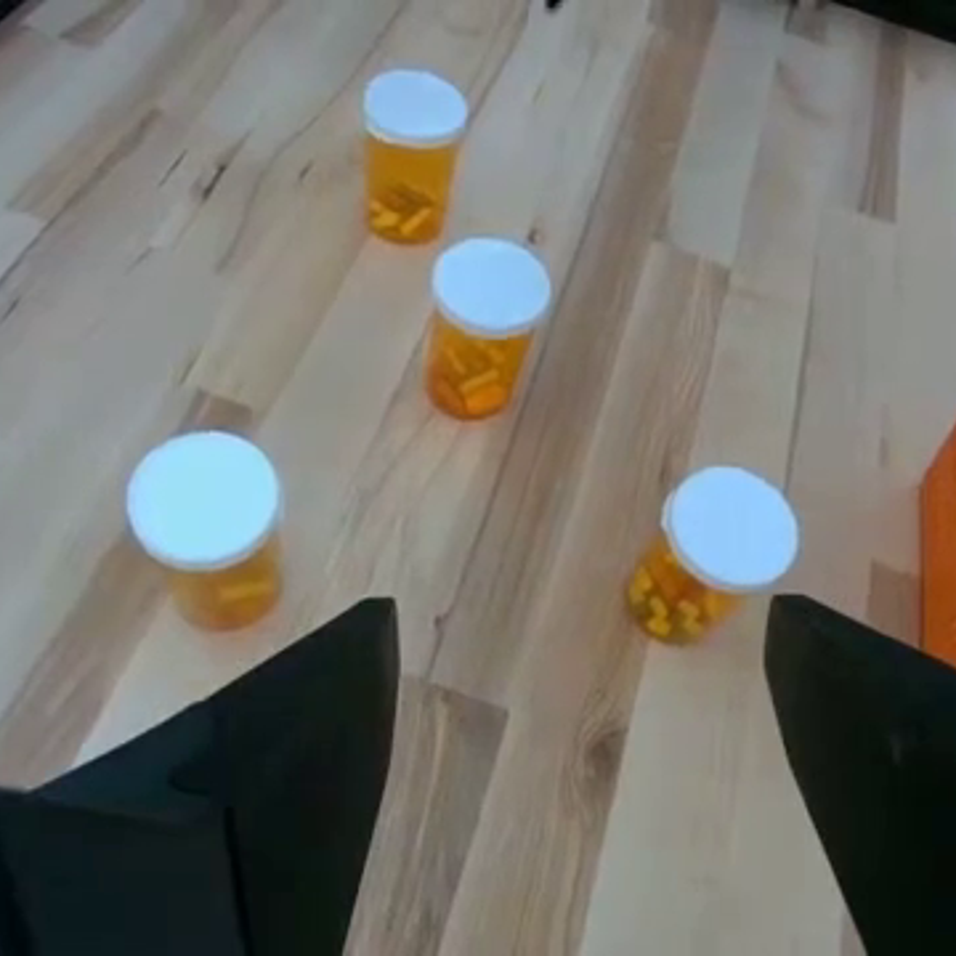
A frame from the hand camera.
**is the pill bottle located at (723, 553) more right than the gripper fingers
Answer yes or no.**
yes

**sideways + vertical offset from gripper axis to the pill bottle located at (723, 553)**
right by 5.8 centimeters, down by 6.2 centimeters

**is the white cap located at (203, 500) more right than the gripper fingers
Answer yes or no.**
no

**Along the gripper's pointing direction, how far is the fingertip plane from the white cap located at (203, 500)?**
14.5 centimeters

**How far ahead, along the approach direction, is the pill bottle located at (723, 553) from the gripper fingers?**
16.2 centimeters

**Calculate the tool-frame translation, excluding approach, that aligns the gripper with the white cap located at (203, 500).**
left by 10.4 centimeters, down by 3.7 centimeters

